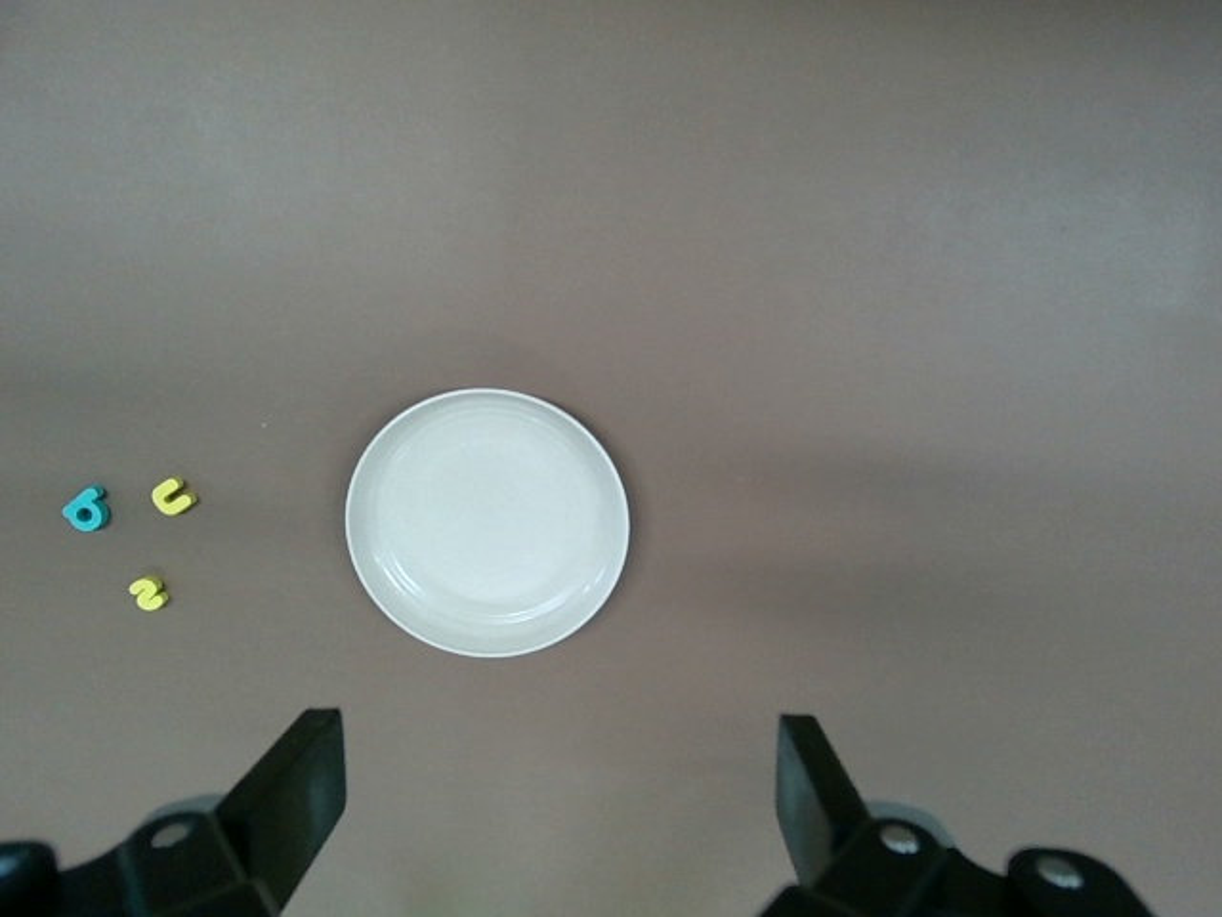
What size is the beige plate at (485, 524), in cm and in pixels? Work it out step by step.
Real size ≈ 20.0 cm
Edges: (346, 523), (629, 523)
Apparent size = 629 - 346 = 283 px
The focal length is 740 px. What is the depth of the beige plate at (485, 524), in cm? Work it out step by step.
Distance from the camera = focal length · real size / apparent size = 740 · 20.0 / 283 = 52.3 cm
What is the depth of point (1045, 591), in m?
0.56
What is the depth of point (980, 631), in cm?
56.9
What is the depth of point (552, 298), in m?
0.51
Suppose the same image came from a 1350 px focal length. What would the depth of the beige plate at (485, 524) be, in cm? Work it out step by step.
Distance from the camera = focal length · real size / apparent size = 1350 · 20.0 / 283 = 95.4 cm
